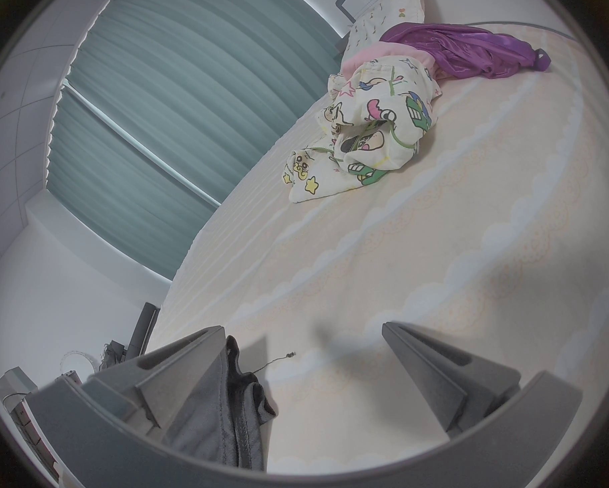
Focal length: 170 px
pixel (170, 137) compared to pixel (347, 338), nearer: pixel (347, 338)
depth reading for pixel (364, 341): 0.096 m
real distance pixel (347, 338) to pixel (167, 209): 2.017 m
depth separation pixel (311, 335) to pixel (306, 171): 0.121 m
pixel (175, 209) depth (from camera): 1.481 m
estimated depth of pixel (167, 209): 1.465 m
